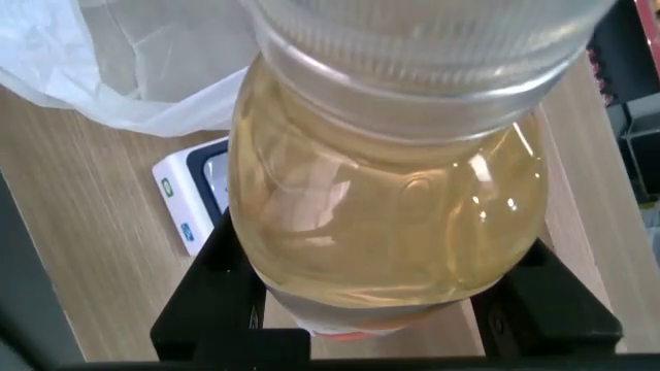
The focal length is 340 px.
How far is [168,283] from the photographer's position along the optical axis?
0.30 metres

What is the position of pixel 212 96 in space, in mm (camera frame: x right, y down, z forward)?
(-99, -74, 286)

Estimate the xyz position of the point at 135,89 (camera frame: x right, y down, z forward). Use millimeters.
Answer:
(-191, -93, 330)

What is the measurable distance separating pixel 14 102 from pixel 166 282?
18.3 cm

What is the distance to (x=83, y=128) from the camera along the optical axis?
27.7 cm

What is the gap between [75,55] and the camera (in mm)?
217

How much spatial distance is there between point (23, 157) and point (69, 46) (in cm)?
10.1

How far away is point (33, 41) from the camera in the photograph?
202mm

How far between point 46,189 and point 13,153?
3.3 cm

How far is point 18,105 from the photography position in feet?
0.82

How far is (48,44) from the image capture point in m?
0.21

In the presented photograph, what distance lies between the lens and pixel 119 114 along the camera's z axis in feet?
0.81

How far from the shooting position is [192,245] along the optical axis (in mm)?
307

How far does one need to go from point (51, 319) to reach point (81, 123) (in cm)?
15.7

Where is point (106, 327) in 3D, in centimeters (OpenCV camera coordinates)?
(-18.1, 11.8, 27.0)

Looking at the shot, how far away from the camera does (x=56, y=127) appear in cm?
26.5
